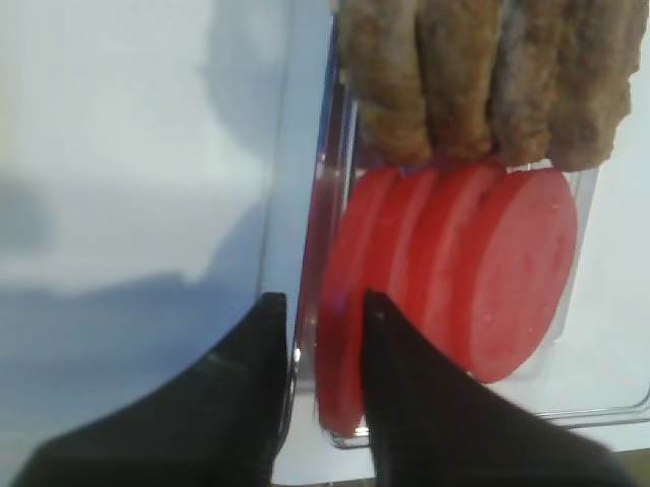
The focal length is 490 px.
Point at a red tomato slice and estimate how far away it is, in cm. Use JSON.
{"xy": [337, 329], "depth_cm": 11.6}
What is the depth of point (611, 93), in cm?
13.4
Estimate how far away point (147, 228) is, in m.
0.166
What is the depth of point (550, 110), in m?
0.123
